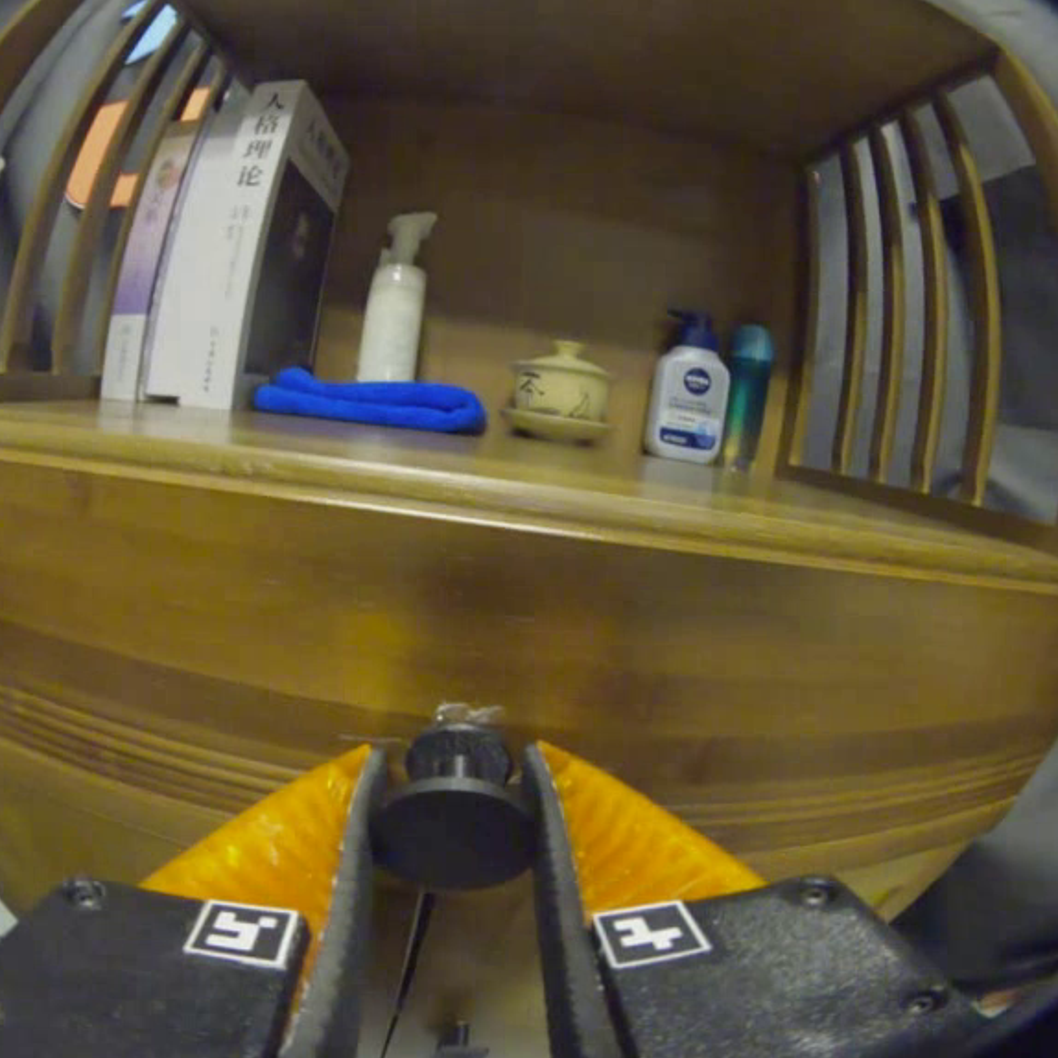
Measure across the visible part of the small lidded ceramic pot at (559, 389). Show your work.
True size ≈ 7.1 cm
Edges: (512, 385), (609, 395)
Size in the image = √((609 - 512)² + (395 - 385)²) = 98 px
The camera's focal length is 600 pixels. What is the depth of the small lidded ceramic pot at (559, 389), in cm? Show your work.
Depth = focal length × true size / size in the image = 600 × 7.1 / 98 = 43.5 cm
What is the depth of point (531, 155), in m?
0.438
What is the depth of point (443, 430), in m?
0.345
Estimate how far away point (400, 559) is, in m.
0.130
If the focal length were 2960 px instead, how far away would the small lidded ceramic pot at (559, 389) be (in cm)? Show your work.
Depth = focal length × true size / size in the image = 2960 × 7.1 / 98 = 214.4 cm
